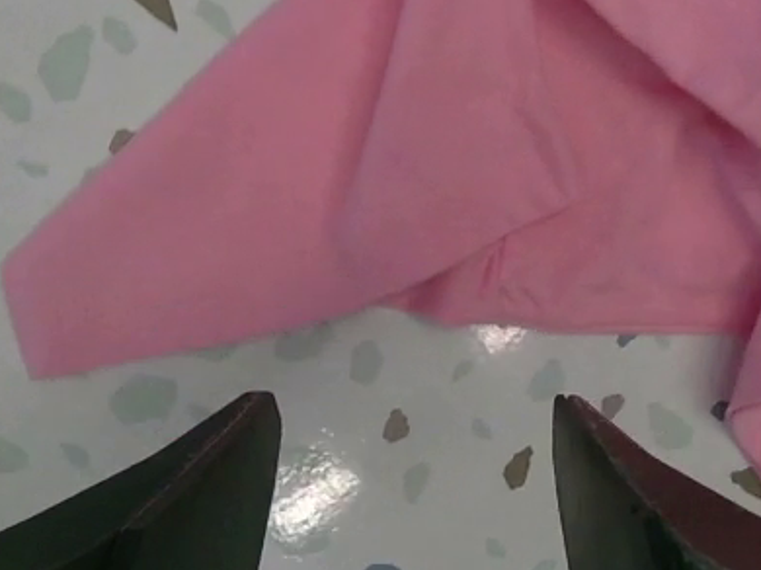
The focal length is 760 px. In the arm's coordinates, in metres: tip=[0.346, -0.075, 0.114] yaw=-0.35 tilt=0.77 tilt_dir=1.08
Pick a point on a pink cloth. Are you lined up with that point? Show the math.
Pink cloth: pixel (666, 71)
Where the gripper would land if lowered straight down: (383, 335)
Offset right in the picture ~ 0.084 m
Offset up in the picture ~ 0.083 m
Picture right, in the arm's axes = (cos(yaw), sin(yaw)) = (cos(-0.35), sin(-0.35)) = (0.939, -0.343)
Picture up, in the arm's axes = (-sin(yaw), cos(yaw)) = (0.343, 0.939)
Move = offset right * picture right + offset up * picture up = 0.084 * (0.939, -0.343) + 0.083 * (0.343, 0.939) = (0.107, 0.049) m
Target = tip + move = (0.346, -0.075) + (0.107, 0.049) = (0.453, -0.026) m
Length of the move = sqrt(0.107**2 + 0.049**2) = 0.118 m
Lined up (within 0.02 m)? 0.118 >= 0.02, so no
